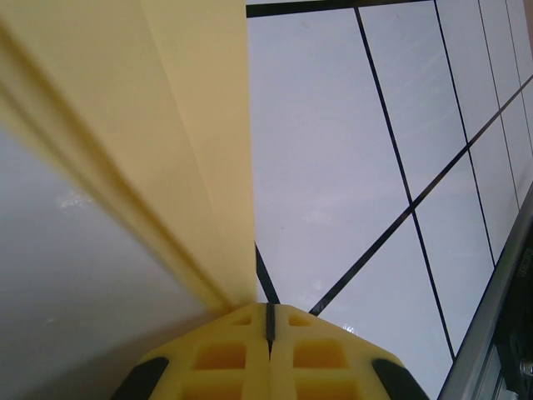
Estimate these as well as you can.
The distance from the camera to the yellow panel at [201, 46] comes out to 8.9 centimeters.
